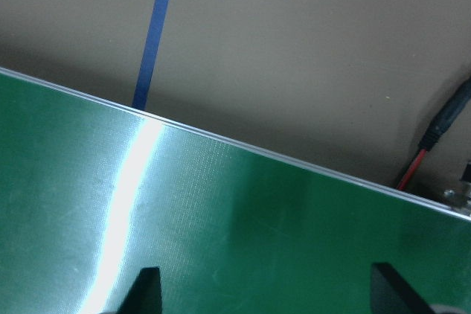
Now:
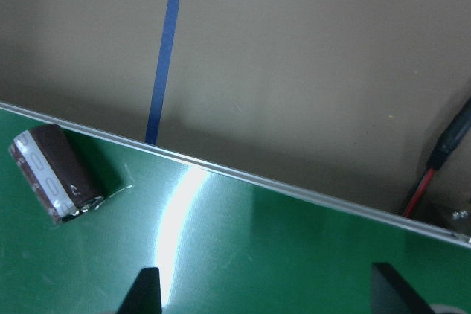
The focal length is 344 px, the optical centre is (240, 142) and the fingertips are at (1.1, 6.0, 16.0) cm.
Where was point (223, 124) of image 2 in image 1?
[216, 97]
